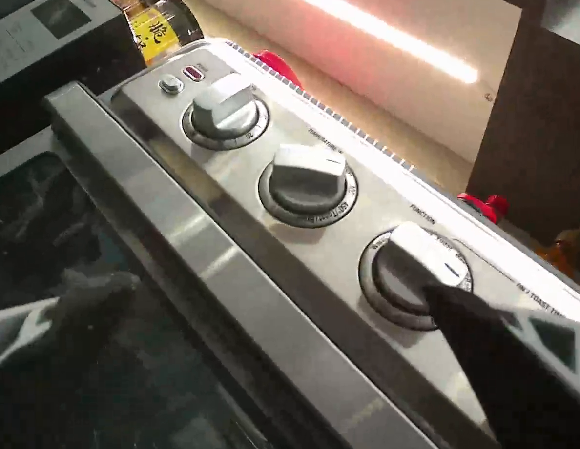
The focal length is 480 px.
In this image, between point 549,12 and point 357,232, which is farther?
point 549,12

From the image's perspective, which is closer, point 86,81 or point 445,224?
point 445,224

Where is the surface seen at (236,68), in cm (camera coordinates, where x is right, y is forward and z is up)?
(-3.5, 30.2, 10.2)

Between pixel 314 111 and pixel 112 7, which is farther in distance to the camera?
pixel 112 7

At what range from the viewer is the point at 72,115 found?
0.226 m

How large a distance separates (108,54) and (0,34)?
89mm

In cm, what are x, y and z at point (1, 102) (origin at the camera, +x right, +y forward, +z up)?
(-19.9, 30.2, 8.1)

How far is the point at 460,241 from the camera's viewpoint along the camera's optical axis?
0.741ft

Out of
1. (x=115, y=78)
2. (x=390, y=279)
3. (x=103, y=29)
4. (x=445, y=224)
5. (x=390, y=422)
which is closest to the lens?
(x=390, y=422)

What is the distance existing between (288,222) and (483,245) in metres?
0.094

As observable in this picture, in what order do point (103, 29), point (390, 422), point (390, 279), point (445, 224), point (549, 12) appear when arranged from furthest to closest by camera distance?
point (549, 12) > point (103, 29) > point (445, 224) > point (390, 279) > point (390, 422)

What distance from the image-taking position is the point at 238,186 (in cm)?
24.9

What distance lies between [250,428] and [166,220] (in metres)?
0.103

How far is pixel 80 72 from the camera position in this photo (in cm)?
32.8

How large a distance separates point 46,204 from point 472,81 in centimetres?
49.7

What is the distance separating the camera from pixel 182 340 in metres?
0.239

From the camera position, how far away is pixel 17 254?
0.267 meters

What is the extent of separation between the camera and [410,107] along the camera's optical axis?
0.694 metres

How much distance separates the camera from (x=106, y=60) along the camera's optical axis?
336 millimetres

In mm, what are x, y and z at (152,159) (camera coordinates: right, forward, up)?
(-61, 207, 28)

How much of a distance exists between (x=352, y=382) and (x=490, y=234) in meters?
0.119

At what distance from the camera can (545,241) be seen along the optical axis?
607mm

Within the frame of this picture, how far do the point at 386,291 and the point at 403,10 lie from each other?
1.522ft
